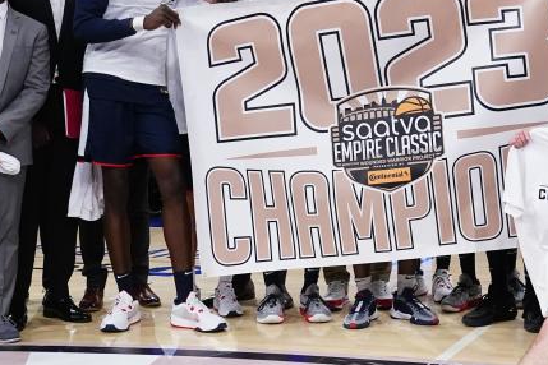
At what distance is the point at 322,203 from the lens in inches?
166

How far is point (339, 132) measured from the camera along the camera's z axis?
13.8 ft

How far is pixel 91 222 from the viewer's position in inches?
193

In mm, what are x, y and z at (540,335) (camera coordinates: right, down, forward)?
(801, 460, 2674)

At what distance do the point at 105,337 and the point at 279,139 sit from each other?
3.90ft

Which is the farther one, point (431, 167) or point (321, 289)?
point (321, 289)

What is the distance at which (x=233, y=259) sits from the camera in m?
4.36

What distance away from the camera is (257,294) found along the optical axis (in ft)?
17.2

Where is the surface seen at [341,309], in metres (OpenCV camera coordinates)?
(0.35, 0.64, 4.62)

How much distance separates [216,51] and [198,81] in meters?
0.16

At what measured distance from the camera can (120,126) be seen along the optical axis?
4352mm

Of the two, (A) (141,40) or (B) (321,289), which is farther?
(B) (321,289)

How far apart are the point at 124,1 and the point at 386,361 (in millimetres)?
2087

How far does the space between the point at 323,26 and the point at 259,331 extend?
56.8 inches

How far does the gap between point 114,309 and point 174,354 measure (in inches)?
25.1

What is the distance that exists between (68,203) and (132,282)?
1.84 feet

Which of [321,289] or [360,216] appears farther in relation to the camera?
[321,289]

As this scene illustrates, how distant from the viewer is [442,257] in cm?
490

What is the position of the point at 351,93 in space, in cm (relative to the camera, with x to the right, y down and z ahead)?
(36, -41, 421)

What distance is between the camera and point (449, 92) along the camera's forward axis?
13.4 ft

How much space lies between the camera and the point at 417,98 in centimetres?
413
